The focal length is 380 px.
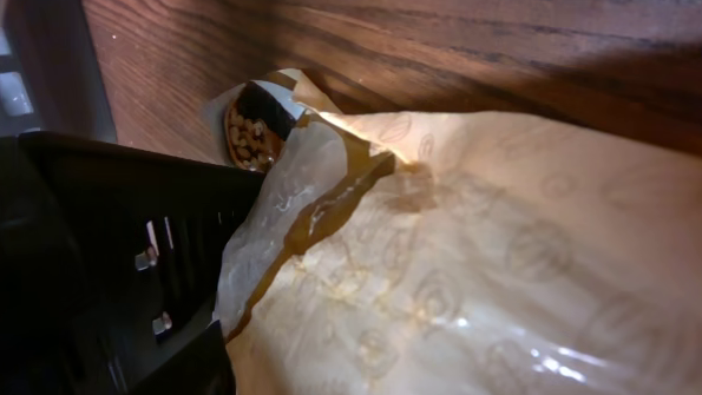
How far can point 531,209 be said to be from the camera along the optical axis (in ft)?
0.22

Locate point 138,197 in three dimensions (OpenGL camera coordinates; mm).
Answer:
(-49, 0, -89)

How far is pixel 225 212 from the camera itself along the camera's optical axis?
0.12 m

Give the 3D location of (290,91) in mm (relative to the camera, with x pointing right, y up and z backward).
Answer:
(-20, 35, -125)

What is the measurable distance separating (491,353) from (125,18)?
0.25m

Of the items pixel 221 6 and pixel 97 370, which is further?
pixel 221 6

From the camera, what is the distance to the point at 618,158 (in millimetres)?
66

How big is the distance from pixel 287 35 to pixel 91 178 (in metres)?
0.07

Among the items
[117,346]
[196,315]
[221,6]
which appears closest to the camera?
[117,346]

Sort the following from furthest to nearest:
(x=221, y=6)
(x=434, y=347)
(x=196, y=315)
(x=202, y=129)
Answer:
(x=202, y=129) > (x=221, y=6) > (x=196, y=315) > (x=434, y=347)

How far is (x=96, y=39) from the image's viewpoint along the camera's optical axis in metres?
0.26

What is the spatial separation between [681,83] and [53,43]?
317mm

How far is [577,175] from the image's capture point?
67 millimetres

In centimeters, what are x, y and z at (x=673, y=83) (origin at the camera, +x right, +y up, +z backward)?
(5.4, 1.9, -6.3)

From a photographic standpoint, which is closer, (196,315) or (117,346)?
(117,346)

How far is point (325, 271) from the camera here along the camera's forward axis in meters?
0.09

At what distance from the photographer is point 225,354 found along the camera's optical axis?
0.265 ft

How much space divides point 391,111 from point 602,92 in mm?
51

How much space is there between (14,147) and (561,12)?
117 mm

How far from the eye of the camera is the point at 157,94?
0.22 metres

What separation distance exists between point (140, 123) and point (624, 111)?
0.874ft

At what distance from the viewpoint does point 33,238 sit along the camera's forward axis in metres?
0.07
